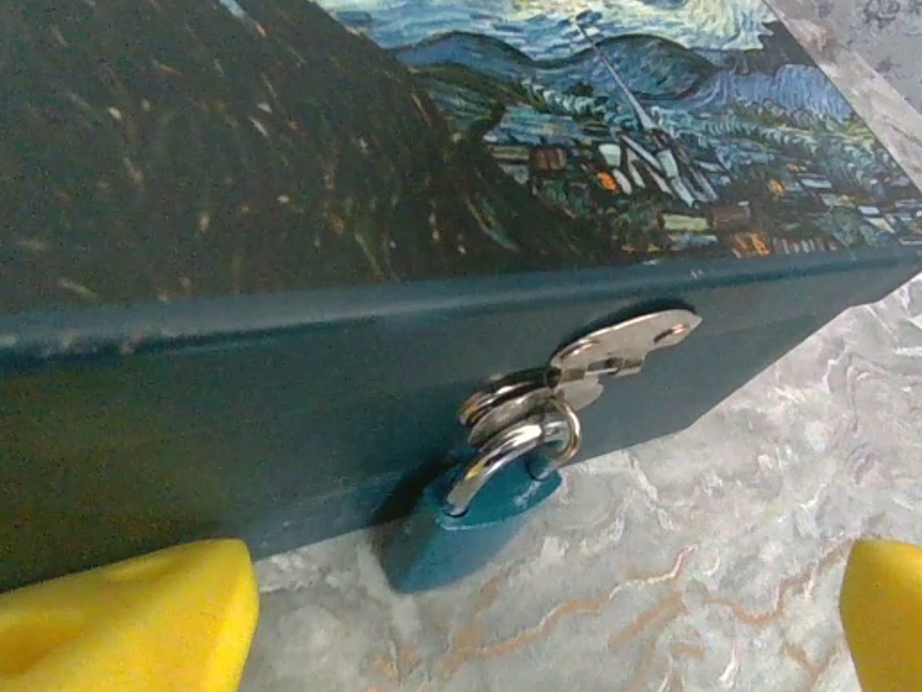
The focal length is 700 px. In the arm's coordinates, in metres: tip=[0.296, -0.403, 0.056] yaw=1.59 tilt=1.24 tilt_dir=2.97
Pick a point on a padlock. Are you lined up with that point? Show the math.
Padlock: at (474, 514)
Going straight down, the gripper lands at: (441, 654)
Offset right in the image ≈ -0.008 m (measured in the arm's xy plane; from this camera angle, the point appears right of the landing spot)
Offset up in the image ≈ 0.012 m
Image right, in the arm's axes = (cos(yaw), sin(yaw)) = (cos(1.59), sin(1.59)) = (-0.019, 1.000)
Image up, in the arm's axes = (-sin(yaw), cos(yaw)) = (-1.000, -0.019)
Move = offset right × image right + offset up × image up = -0.008 × (-0.019, 1.000) + 0.012 × (-1.000, -0.019) = (-0.012, -0.008) m
Goal = tip + move = (0.296, -0.403) + (-0.012, -0.008) = (0.284, -0.411) m
Distance to move = √((-0.012)² + (-0.008)²) = 0.014 m
Lined up (within 0.02 m)? 0.014 < 0.02, so yes
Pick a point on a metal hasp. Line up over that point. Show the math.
Metal hasp: at (628, 342)
Going straight down, the gripper lands at: (441, 654)
Offset right in the image ≈ -0.004 m
Offset up in the image ≈ 0.020 m
Image right, in the arm's axes = (cos(yaw), sin(yaw)) = (cos(1.59), sin(1.59)) = (-0.019, 1.000)
Image up, in the arm's axes = (-sin(yaw), cos(yaw)) = (-1.000, -0.019)
Move = offset right × image right + offset up × image up = -0.004 × (-0.019, 1.000) + 0.020 × (-1.000, -0.019) = (-0.020, -0.004) m
Goal = tip + move = (0.296, -0.403) + (-0.020, -0.004) = (0.276, -0.407) m
Distance to move = √((-0.020)² + (-0.004)²) = 0.02040 m
Already lined up (within 0.02 m)? 0.02040 ≥ 0.02, so no
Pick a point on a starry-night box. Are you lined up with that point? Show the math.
Starry-night box: at (404, 118)
Going straight down, the gripper lands at: (441, 654)
Offset right in the image ≈ -0.038 m
Offset up in the image ≈ 0.028 m
Image right, in the arm's axes = (cos(yaw), sin(yaw)) = (cos(1.59), sin(1.59)) = (-0.019, 1.000)
Image up, in the arm's axes = (-sin(yaw), cos(yaw)) = (-1.000, -0.019)
Move = offset right × image right + offset up × image up = -0.038 × (-0.019, 1.000) + 0.028 × (-1.000, -0.019) = (-0.027, -0.039) m
Goal = tip + move = (0.296, -0.403) + (-0.027, -0.039) = (0.269, -0.442) m
Distance to move = √((-0.027)² + (-0.039)²) = 0.047 m
Lined up (within 0.02 m)? 0.047 ≥ 0.02, so no
